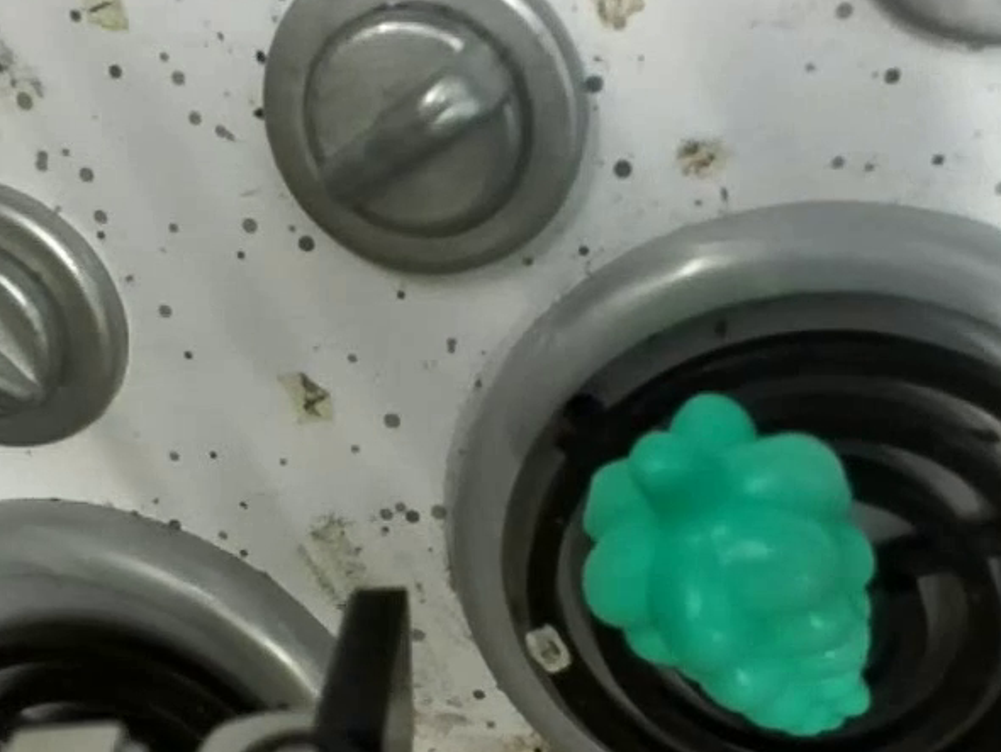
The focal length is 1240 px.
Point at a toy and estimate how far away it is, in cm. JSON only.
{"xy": [733, 566], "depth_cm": 16.7}
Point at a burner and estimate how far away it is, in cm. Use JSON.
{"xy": [833, 248], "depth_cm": 19.7}
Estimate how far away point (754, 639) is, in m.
0.170
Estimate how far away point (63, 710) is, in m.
0.264
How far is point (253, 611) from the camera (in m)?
0.251
